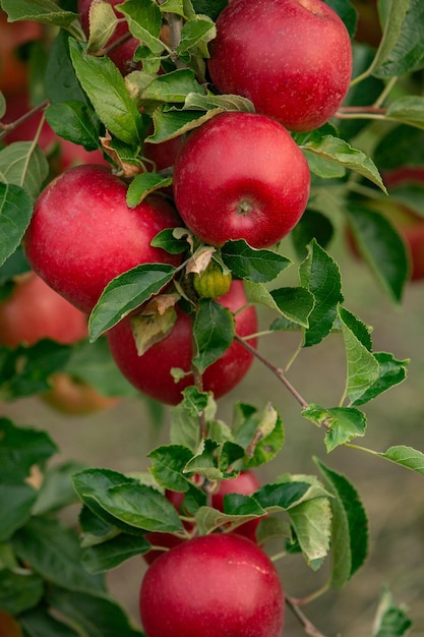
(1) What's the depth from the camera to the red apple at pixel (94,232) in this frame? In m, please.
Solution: 0.69 m
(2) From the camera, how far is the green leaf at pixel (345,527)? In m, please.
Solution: 0.79 m
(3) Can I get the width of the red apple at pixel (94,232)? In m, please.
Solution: 0.08 m
